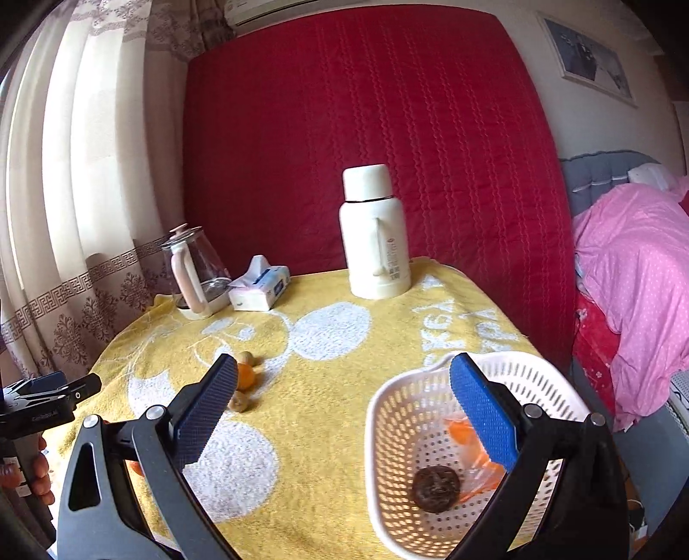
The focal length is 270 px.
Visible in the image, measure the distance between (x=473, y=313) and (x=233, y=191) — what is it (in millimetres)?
1046

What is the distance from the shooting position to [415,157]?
2.982 ft

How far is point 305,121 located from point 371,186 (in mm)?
736

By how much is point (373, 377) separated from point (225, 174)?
1095 millimetres

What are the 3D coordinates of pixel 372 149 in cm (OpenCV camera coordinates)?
(12.0, -51.5, 93.0)

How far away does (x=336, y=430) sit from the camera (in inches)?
9.56

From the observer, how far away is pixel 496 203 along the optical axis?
871mm

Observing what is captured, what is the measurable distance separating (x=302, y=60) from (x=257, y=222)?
0.789 metres

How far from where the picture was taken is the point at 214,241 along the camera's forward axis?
1103 millimetres

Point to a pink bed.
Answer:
(633,276)

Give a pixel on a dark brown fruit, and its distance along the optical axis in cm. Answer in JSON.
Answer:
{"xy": [436, 483], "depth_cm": 14.6}

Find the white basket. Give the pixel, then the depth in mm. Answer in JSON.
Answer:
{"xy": [388, 431], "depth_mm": 188}

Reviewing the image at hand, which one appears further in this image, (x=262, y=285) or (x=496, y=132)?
(x=496, y=132)

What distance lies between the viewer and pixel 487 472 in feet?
0.442

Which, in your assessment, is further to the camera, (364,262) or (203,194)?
(203,194)

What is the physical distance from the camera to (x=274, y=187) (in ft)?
3.320

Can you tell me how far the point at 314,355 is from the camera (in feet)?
1.207

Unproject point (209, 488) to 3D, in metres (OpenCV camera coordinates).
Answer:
(-0.130, 0.203, 0.177)

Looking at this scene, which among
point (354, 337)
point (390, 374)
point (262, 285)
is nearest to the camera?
point (390, 374)

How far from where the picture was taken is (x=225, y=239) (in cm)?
109.1
